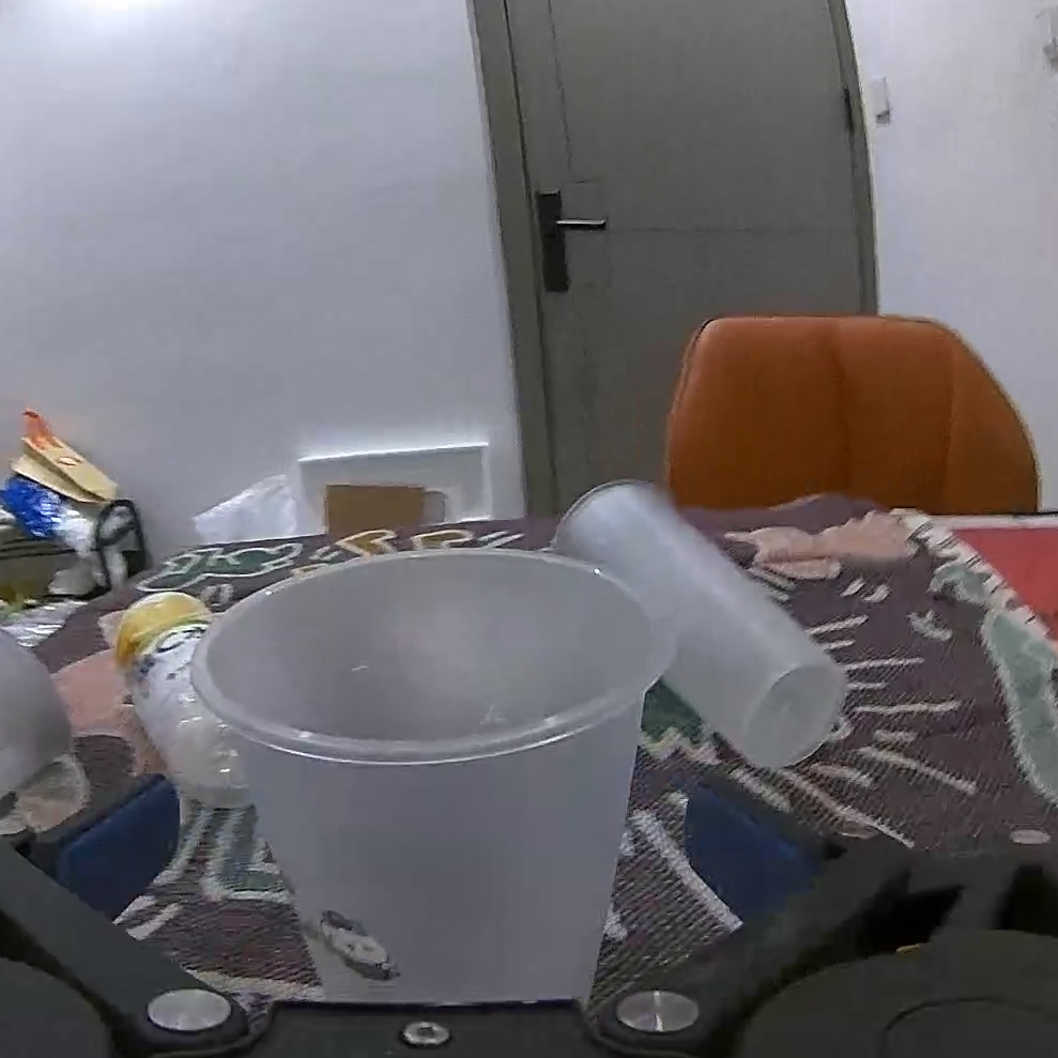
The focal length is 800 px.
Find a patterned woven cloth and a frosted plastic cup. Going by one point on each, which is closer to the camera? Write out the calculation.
Patterned woven cloth: pixel (976, 735), depth ≈ 30.0 cm
Frosted plastic cup: pixel (434, 716), depth ≈ 17.1 cm
Comparison: 17.1 < 30.0
Closer: frosted plastic cup
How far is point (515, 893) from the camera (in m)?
0.12
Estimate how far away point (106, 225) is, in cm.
168.3
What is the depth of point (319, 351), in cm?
176.0
